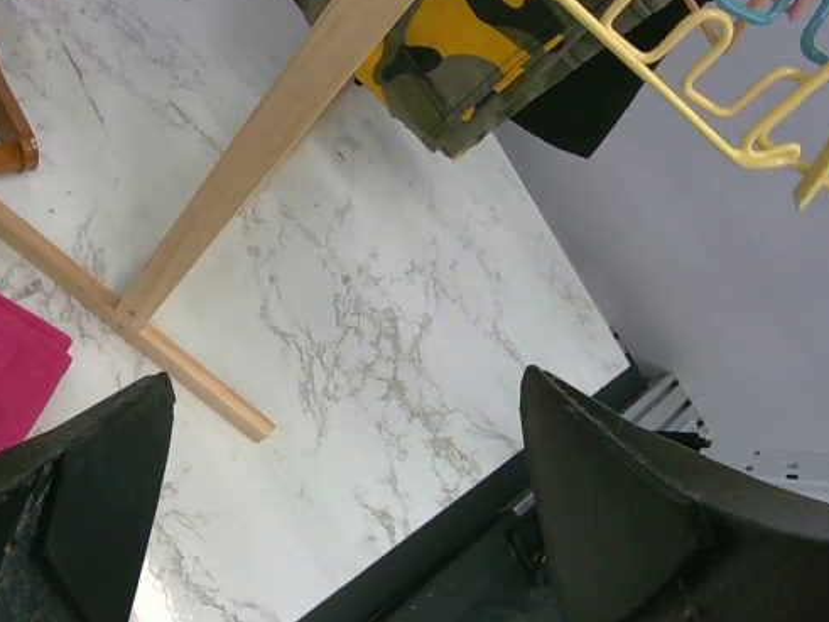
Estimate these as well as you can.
In the pointing direction, the distance still to close between the jaws and the camouflage trousers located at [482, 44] is 373 millimeters.
The TCP must translate sideways to align with the camouflage trousers, by 99 millimeters right.
